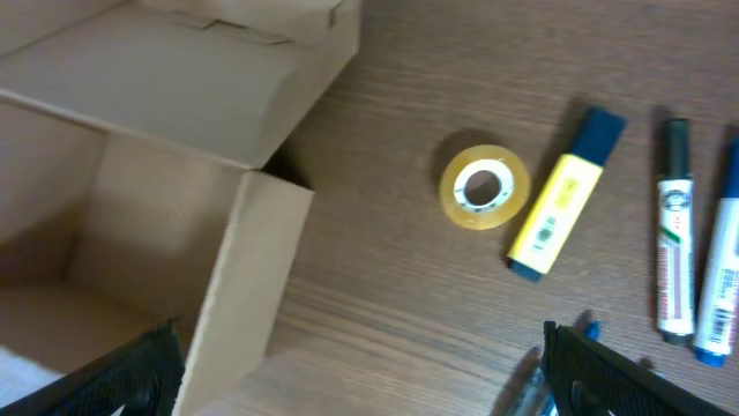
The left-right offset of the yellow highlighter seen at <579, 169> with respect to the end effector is 13.4 centimetres right.
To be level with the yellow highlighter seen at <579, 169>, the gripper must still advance 15.3 centimetres.
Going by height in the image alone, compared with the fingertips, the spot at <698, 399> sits lower.
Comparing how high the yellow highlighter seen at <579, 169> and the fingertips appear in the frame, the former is higher.
